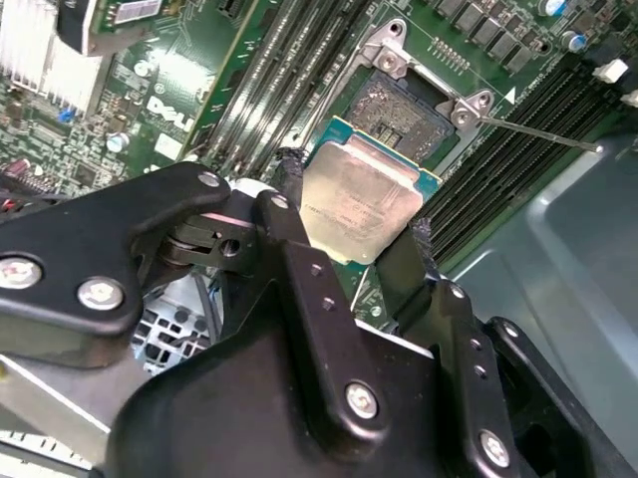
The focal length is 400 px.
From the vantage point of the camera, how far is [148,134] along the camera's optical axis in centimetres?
21.6

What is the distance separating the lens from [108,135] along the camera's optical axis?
8.53 inches

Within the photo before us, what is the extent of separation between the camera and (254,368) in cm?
6.5

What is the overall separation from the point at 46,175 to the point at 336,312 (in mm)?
234

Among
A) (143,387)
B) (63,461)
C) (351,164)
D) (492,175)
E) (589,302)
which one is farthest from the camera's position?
(63,461)

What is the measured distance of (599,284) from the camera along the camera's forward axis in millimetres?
167

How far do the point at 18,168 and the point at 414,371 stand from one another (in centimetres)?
25.0

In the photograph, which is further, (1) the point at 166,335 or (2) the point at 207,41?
(1) the point at 166,335

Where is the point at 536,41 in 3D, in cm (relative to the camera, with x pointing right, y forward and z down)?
(10.0, 17.8, -8.9)

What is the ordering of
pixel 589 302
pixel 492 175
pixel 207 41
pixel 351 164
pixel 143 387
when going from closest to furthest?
pixel 143 387
pixel 351 164
pixel 589 302
pixel 207 41
pixel 492 175

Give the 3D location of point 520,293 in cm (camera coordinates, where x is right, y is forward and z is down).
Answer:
(10.4, 20.0, 2.9)

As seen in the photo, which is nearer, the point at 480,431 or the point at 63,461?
the point at 480,431

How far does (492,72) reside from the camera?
187 mm

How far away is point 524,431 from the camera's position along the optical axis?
95 millimetres

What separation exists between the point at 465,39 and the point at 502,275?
12.3cm

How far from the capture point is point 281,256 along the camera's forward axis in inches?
3.43

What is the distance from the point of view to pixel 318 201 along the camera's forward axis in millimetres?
143

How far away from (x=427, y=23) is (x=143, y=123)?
15.2 cm

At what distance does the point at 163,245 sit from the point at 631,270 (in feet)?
0.581

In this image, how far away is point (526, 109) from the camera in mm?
193

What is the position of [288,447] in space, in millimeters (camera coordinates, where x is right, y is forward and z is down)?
(-4, 57, 30)

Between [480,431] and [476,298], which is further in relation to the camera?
[476,298]

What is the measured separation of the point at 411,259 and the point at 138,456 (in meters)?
0.108
